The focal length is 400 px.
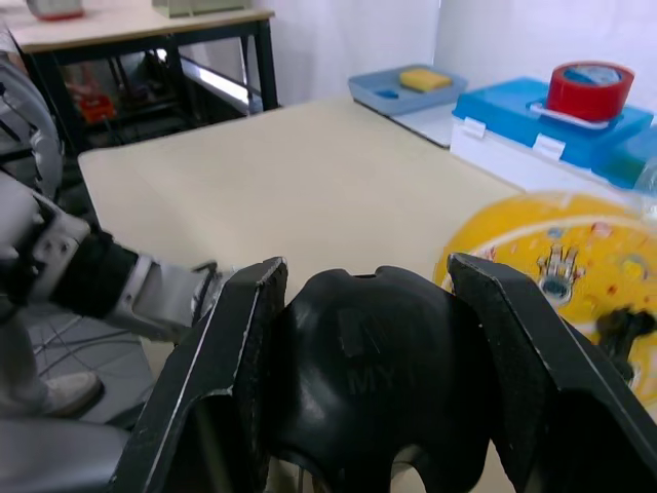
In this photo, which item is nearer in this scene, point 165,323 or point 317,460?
point 317,460

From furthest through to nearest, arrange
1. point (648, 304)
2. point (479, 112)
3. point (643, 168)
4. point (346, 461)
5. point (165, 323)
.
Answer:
point (479, 112) → point (643, 168) → point (165, 323) → point (648, 304) → point (346, 461)

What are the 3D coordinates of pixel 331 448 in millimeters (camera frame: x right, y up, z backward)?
(1, -33, -64)

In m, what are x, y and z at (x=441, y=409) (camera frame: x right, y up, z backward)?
(0.019, -0.028, -0.068)

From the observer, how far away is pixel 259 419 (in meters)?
0.067

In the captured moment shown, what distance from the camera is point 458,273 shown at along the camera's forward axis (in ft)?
0.300

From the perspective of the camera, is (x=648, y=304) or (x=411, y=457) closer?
(x=411, y=457)

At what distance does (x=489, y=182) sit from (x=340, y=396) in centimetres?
61.0

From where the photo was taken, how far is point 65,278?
271 millimetres

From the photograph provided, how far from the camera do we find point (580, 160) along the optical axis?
0.512 meters

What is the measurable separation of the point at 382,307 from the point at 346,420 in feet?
0.071

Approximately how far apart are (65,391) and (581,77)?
1330mm

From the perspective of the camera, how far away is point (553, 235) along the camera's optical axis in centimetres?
25.7

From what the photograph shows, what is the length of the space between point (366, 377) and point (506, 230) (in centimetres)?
24.0

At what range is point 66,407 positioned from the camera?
104.4cm

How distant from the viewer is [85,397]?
1072mm

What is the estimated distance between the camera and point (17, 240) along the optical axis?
0.852 feet

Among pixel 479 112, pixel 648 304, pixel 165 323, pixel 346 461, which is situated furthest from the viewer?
pixel 479 112

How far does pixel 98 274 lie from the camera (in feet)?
0.926

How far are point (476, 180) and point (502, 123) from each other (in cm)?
8.9

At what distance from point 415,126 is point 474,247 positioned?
54.7 cm

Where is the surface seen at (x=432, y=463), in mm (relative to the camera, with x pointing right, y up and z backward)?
(17, -36, -64)
